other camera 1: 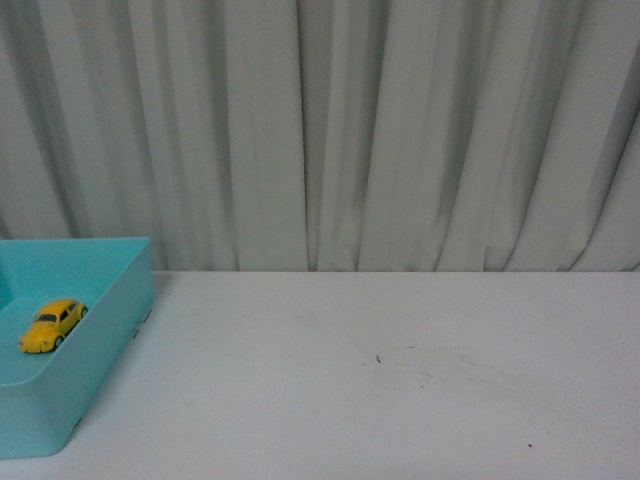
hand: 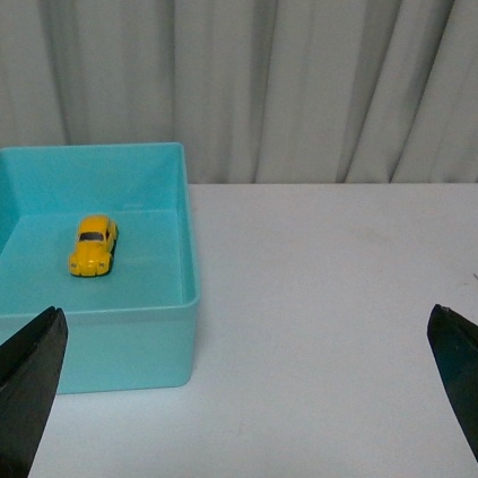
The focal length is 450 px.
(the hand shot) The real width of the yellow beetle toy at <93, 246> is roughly 4.2 cm.
